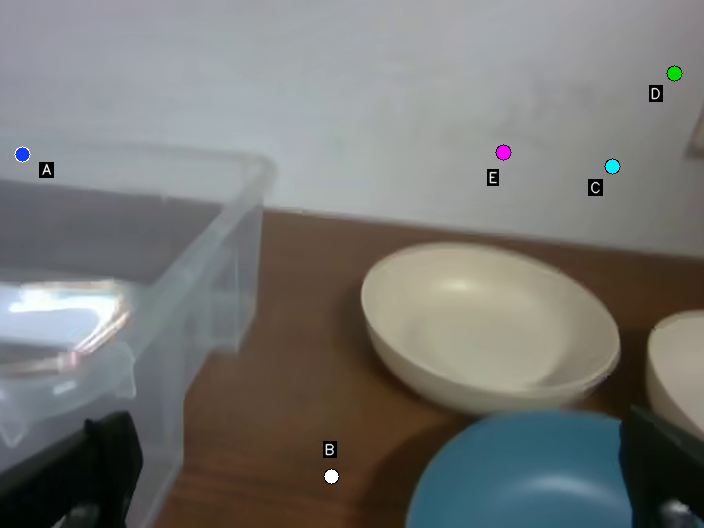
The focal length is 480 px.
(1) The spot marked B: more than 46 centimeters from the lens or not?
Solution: no
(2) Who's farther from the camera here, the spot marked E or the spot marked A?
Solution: spot marked E
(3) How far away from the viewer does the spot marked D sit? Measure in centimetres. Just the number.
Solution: 50.3
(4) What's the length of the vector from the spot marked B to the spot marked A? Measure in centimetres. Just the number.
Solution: 36.2
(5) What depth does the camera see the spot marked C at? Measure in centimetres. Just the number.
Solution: 55.9
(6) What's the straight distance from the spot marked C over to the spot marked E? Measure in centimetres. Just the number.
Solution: 13.1
